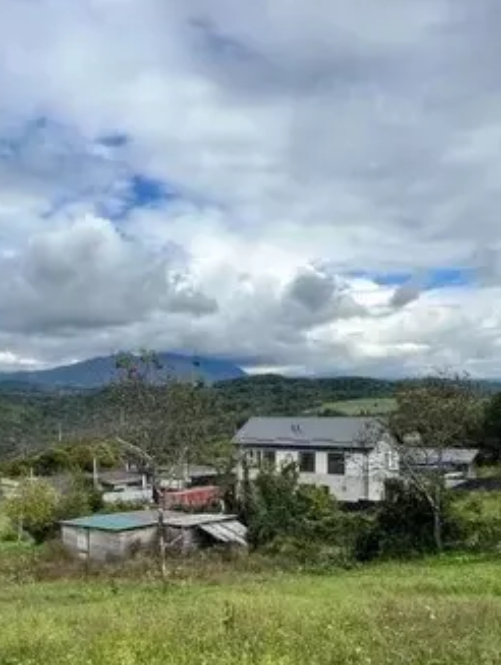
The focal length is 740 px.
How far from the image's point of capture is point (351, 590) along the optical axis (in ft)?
55.8

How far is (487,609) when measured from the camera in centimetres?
1103

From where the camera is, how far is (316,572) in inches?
984

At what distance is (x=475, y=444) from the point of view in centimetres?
6360

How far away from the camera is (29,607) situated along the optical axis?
602 inches

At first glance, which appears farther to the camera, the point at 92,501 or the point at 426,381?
the point at 92,501

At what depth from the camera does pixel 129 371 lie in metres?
26.2

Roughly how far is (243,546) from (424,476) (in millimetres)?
7943

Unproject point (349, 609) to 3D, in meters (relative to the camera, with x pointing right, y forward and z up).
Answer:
(1.54, 11.36, -4.43)

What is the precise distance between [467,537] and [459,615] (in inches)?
691

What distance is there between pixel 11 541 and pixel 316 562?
18.0 m

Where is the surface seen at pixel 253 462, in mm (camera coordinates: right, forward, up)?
(86, 41778, -7732)

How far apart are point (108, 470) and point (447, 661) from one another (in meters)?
66.1

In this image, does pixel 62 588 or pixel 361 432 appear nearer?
pixel 62 588

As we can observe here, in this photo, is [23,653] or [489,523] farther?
[489,523]

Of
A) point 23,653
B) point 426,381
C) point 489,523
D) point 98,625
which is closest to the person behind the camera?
point 23,653

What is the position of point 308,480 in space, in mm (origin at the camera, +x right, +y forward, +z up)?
(3530, 46332, -9694)

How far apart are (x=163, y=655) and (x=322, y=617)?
3081 mm

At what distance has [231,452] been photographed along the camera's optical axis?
4367cm

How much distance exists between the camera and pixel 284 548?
2869cm

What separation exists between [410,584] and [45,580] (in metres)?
12.3

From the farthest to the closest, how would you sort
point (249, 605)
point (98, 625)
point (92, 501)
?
1. point (92, 501)
2. point (249, 605)
3. point (98, 625)

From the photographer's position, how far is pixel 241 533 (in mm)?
32083
